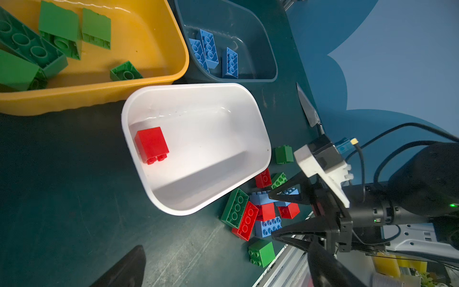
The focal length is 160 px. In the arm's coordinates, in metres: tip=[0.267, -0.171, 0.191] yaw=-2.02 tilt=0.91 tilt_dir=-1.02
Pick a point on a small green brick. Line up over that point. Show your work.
Small green brick: at (278, 178)
Going straight down, the gripper lands at: (154, 223)
Offset right in the picture ≈ 0.271 m
Offset up in the picture ≈ 0.080 m
Picture right, in the arm's axes = (cos(yaw), sin(yaw)) = (cos(-2.02), sin(-2.02)) = (-0.434, -0.901)
Picture up, in the arm's axes = (-sin(yaw), cos(yaw)) = (0.901, -0.434)
Move = offset right × picture right + offset up × picture up = 0.271 × (-0.434, -0.901) + 0.080 × (0.901, -0.434) = (-0.046, -0.279) m
Goal = tip + move = (0.267, -0.171) + (-0.046, -0.279) = (0.221, -0.450) m
Length of the move = √((-0.046)² + (-0.279)²) = 0.283 m
Lined up already (within 0.02 m)? 0.283 ≥ 0.02, so no
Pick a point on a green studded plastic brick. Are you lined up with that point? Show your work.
Green studded plastic brick: at (233, 212)
Going straight down, the gripper lands at: (154, 223)
Offset right in the picture ≈ 0.133 m
Offset up in the picture ≈ 0.011 m
Picture right, in the arm's axes = (cos(yaw), sin(yaw)) = (cos(-2.02), sin(-2.02)) = (-0.434, -0.901)
Picture up, in the arm's axes = (-sin(yaw), cos(yaw)) = (0.901, -0.434)
Move = offset right × picture right + offset up × picture up = 0.133 × (-0.434, -0.901) + 0.011 × (0.901, -0.434) = (-0.048, -0.125) m
Goal = tip + move = (0.267, -0.171) + (-0.048, -0.125) = (0.219, -0.296) m
Length of the move = √((-0.048)² + (-0.125)²) = 0.134 m
Lined up (within 0.02 m)? 0.134 ≥ 0.02, so no
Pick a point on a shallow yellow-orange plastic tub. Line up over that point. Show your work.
Shallow yellow-orange plastic tub: at (147, 39)
Going straight down, the gripper lands at: (154, 223)
Offset right in the picture ≈ -0.044 m
Offset up in the picture ≈ 0.278 m
Picture right, in the arm's axes = (cos(yaw), sin(yaw)) = (cos(-2.02), sin(-2.02)) = (-0.434, -0.901)
Picture up, in the arm's axes = (-sin(yaw), cos(yaw)) = (0.901, -0.434)
Move = offset right × picture right + offset up × picture up = -0.044 × (-0.434, -0.901) + 0.278 × (0.901, -0.434) = (0.270, -0.081) m
Goal = tip + move = (0.267, -0.171) + (0.270, -0.081) = (0.537, -0.252) m
Length of the move = √(0.270² + (-0.081)²) = 0.282 m
Lined up already (within 0.02 m)? 0.282 ≥ 0.02, so no
